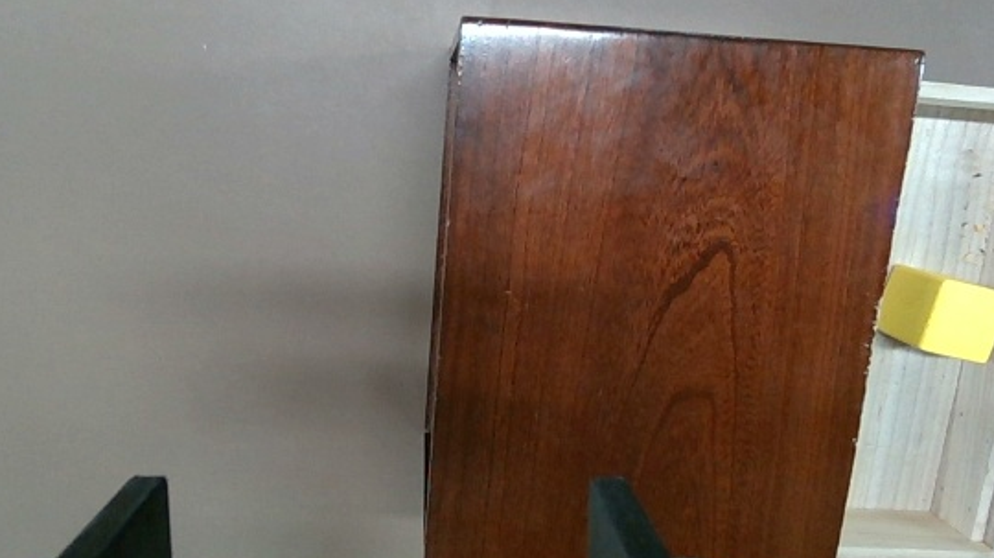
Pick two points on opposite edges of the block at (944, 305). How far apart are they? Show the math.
True size ≈ 5.0 cm
Endpoints: (932, 353), (952, 278)
Size in pixels = √((952 - 932)² + (353 - 278)²) = 78 px
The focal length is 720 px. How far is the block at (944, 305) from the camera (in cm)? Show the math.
Depth = focal length · true size / size in pixels = 720 · 5.0 / 78 = 46.2 cm
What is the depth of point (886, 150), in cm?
39.5
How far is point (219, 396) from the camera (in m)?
0.639
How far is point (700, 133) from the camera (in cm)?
39.4
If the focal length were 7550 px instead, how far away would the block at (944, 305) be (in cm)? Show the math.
Depth = focal length · true size / size in pixels = 7550 · 5.0 / 78 = 484.0 cm
